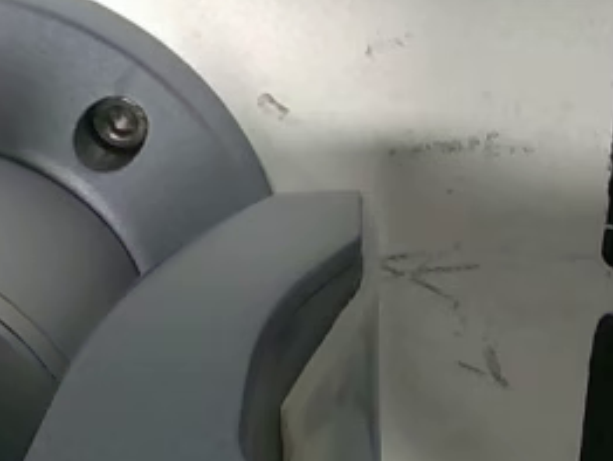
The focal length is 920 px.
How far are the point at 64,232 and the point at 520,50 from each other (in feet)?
0.274

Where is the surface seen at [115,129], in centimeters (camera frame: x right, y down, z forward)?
(-3.4, -1.8, 16.6)

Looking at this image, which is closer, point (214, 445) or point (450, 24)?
point (214, 445)

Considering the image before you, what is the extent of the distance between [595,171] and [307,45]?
0.056 meters

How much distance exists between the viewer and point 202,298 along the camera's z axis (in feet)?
0.318

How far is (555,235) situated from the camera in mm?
172

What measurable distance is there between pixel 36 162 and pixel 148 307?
76 millimetres

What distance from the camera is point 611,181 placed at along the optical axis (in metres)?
0.165

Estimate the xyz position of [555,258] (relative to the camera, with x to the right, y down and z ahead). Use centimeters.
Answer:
(4.8, 0.6, 17.5)

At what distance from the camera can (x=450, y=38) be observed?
15.7 centimetres

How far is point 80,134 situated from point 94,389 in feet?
0.281

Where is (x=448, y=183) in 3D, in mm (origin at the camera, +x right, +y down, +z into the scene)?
(26, -8, 171)

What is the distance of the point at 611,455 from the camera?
197 mm

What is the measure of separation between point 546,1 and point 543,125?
22 millimetres

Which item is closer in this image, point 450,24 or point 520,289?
point 450,24

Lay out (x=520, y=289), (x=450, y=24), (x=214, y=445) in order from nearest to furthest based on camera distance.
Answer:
(x=214, y=445)
(x=450, y=24)
(x=520, y=289)

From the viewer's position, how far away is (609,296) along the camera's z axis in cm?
17.7

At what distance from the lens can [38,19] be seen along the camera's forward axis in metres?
0.157

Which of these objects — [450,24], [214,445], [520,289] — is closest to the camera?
[214,445]

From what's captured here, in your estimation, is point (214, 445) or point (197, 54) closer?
point (214, 445)

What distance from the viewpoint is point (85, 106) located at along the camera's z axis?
0.161 meters

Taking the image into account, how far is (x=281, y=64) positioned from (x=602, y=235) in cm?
6.7

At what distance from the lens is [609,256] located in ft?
0.567
